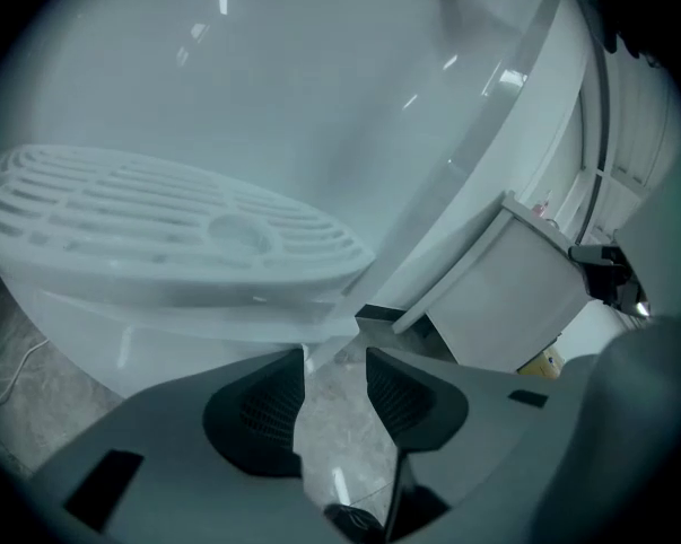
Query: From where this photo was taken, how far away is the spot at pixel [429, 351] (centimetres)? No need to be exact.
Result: Around 84 centimetres.
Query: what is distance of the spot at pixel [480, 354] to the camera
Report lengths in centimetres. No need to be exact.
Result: Around 52 centimetres.
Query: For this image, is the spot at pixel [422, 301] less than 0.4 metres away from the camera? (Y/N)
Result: N.
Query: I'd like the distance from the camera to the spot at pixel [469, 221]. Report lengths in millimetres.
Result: Around 537 millimetres.
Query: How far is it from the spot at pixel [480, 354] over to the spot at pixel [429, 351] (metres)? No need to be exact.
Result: Around 0.35 metres.
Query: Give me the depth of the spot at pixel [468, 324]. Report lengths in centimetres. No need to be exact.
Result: Around 58 centimetres.
